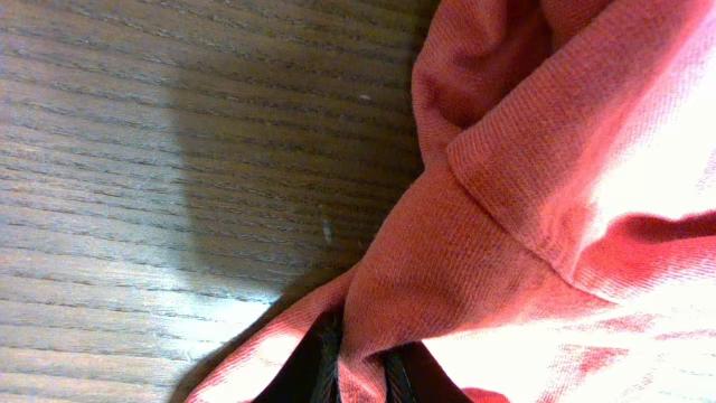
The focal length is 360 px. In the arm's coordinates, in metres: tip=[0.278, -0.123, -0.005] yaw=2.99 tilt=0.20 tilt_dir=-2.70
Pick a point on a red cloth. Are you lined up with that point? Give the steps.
Red cloth: pixel (535, 266)
Where the gripper would land: (357, 331)
Error right in the image ≈ 0.040 m
Error up in the image ≈ 0.021 m
Image right, in the arm's axes = (cos(yaw), sin(yaw)) = (cos(2.99), sin(2.99)) = (-0.989, 0.151)
Image up, in the arm's axes = (-sin(yaw), cos(yaw)) = (-0.151, -0.989)
Move = error right × image right + error up × image up = 0.040 × (-0.989, 0.151) + 0.021 × (-0.151, -0.989) = (-0.043, -0.015) m
Goal = tip + move = (0.278, -0.123) + (-0.043, -0.015) = (0.235, -0.138) m
Length of the move = √((-0.043)² + (-0.015)²) = 0.046 m
Lined up (within 0.02 m)? 0.046 ≥ 0.02, so no
